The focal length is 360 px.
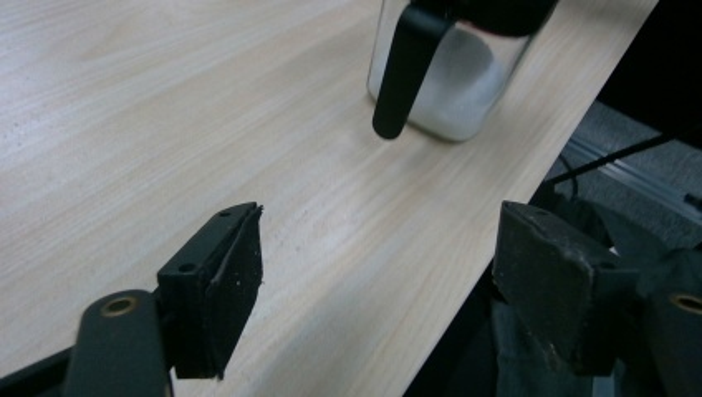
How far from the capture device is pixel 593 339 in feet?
0.222

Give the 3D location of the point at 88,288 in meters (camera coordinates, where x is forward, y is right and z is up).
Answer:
(0.135, -0.099, -0.034)

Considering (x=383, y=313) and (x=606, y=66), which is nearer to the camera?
(x=383, y=313)

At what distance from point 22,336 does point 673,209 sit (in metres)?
1.467

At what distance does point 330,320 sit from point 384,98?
9.8 cm

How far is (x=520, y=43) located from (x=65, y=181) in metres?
0.208

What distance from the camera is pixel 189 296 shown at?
0.066 m

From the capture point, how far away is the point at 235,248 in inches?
3.20

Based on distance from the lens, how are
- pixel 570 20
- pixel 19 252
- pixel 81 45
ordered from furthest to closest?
pixel 570 20 → pixel 81 45 → pixel 19 252

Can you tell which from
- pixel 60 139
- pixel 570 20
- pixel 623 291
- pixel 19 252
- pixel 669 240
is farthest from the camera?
pixel 669 240

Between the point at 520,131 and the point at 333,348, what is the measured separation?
170 mm

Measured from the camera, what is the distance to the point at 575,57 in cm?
27.9

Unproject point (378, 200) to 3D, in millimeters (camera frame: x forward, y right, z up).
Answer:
(176, 13, -1)

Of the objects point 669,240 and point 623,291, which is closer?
point 623,291

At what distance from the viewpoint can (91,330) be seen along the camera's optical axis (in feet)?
0.190

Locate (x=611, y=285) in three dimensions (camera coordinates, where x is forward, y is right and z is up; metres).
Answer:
(0.065, 0.047, -0.016)

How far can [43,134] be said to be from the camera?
17.2 centimetres

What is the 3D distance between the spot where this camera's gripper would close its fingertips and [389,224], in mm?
56

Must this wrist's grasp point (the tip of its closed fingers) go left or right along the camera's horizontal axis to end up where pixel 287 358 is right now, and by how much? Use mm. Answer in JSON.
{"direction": "left", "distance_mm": 33}

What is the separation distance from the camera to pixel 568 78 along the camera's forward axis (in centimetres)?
26.1

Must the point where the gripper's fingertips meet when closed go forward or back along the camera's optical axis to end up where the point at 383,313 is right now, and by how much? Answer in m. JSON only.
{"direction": "forward", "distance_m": 0.031}

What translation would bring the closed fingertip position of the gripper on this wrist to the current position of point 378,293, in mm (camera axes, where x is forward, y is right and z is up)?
(36, 2, -32)

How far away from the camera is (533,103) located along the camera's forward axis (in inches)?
9.36

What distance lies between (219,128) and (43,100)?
91 millimetres

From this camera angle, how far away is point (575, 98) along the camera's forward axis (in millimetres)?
247

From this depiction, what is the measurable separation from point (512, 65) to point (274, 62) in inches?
5.53

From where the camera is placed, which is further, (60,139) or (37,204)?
(60,139)
